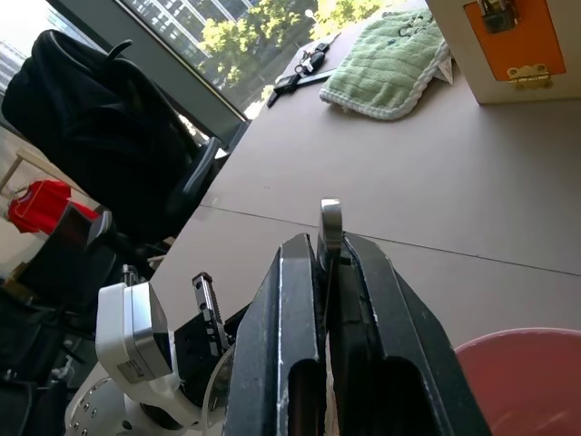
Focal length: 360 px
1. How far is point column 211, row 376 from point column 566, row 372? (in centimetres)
18.0
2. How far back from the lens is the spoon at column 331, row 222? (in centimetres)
7.3
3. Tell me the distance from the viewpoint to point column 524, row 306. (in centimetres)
21.3
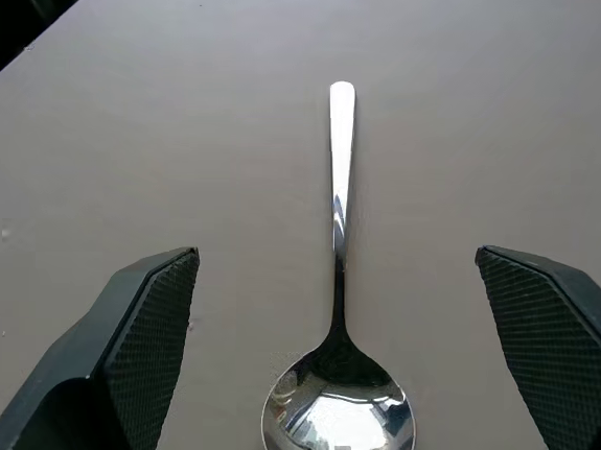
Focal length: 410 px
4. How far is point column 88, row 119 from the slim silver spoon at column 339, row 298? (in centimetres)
19.9
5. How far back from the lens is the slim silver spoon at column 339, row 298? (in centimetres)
17.2
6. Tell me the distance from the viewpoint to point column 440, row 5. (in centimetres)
30.6
